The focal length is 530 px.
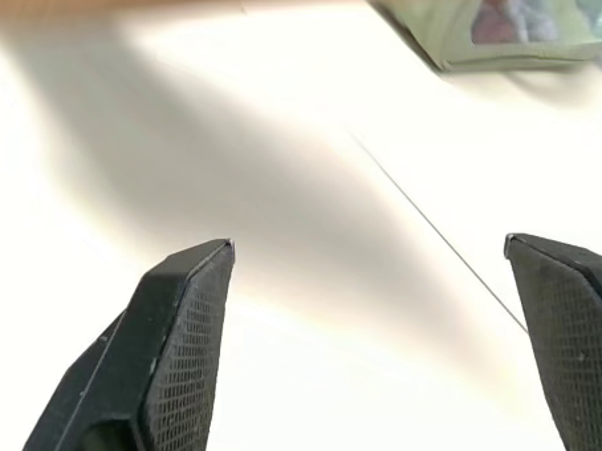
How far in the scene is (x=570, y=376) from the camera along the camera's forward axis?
0.253 ft

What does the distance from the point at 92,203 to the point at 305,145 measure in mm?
109

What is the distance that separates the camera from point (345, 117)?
0.941ft

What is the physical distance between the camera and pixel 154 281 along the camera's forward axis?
7.7 centimetres

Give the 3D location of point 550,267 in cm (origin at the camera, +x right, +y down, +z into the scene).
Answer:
(4.1, 0.7, 8.4)

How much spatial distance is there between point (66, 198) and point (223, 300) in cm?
11.5

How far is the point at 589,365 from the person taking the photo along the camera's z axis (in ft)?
0.234

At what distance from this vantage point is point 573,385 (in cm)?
7.6

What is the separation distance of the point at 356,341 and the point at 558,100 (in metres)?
0.333

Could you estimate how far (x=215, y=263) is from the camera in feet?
0.300

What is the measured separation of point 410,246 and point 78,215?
0.141 m

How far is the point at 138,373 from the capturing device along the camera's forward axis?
63 millimetres

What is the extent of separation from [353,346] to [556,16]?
34.6 centimetres

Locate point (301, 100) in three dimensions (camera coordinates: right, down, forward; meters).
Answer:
(0.001, -0.068, 0.281)

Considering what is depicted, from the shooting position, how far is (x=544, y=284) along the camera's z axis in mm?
87

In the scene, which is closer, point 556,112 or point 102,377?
point 102,377

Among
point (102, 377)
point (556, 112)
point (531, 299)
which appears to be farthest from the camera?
point (556, 112)

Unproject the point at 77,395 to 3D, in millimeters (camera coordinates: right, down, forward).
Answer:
(-26, 20, 62)

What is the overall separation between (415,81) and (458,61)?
0.152ft

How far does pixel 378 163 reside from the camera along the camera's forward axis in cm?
27.2

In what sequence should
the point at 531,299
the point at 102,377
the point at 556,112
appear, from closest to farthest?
the point at 102,377, the point at 531,299, the point at 556,112

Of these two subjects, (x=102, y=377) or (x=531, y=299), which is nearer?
(x=102, y=377)
